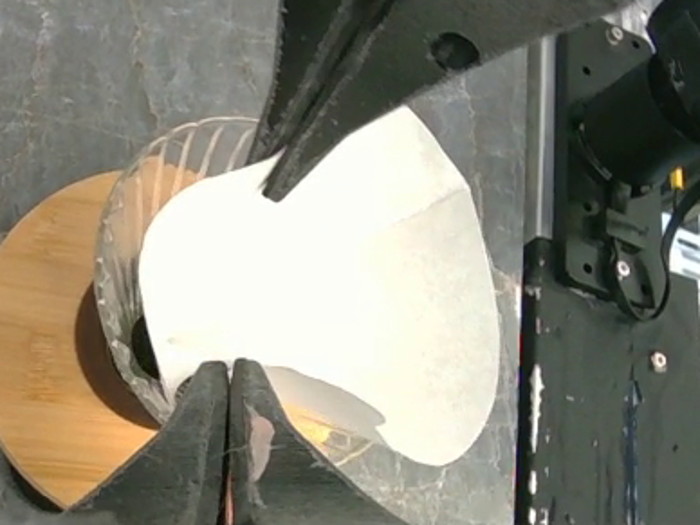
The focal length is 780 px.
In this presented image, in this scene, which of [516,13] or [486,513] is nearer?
[516,13]

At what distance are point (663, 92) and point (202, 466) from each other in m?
0.407

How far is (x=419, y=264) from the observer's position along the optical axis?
0.215 m

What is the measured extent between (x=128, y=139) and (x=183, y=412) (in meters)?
0.281

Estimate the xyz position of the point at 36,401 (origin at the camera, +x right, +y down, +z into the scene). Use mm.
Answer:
(-91, 40, 216)

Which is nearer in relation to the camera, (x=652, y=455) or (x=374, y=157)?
(x=374, y=157)

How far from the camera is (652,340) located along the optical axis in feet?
1.530

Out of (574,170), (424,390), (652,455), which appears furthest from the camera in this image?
(574,170)

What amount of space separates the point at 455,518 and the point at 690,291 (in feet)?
0.720

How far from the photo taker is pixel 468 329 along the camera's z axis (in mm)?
213

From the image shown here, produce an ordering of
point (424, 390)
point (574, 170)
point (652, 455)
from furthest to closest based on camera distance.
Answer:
point (574, 170)
point (652, 455)
point (424, 390)

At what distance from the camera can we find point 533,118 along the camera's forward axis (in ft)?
1.639

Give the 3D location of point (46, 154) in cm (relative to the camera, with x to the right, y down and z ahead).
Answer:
(-14.0, -5.0, 34.5)

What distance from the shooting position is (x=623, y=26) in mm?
558

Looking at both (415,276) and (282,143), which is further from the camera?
(415,276)

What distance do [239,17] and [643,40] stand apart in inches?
11.29

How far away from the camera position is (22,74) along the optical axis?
35.4 cm

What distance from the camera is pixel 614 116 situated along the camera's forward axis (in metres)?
0.466

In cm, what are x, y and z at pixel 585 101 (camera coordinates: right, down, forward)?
(14.1, -9.8, 50.5)

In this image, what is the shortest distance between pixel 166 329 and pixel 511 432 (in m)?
0.272

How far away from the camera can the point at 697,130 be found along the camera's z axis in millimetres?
431

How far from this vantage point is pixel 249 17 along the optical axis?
427 millimetres

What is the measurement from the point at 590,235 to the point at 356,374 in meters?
0.305
